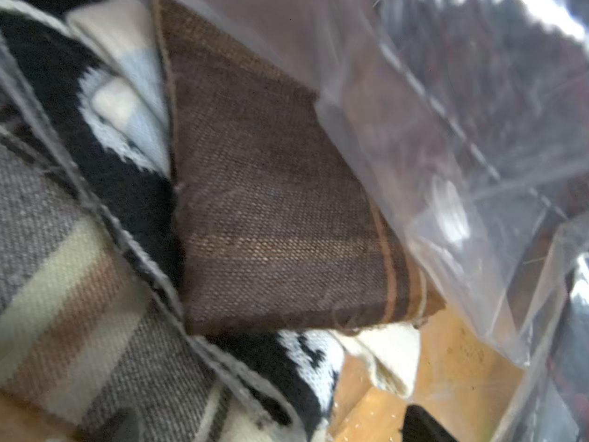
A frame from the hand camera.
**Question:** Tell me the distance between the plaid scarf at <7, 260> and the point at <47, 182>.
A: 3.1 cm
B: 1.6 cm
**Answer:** A: 3.1 cm

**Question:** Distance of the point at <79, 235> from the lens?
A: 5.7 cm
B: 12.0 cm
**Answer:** B: 12.0 cm

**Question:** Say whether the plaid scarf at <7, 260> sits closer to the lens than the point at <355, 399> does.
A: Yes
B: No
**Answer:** A: Yes

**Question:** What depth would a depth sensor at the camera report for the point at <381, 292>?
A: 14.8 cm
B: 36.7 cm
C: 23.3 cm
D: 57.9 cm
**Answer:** A: 14.8 cm

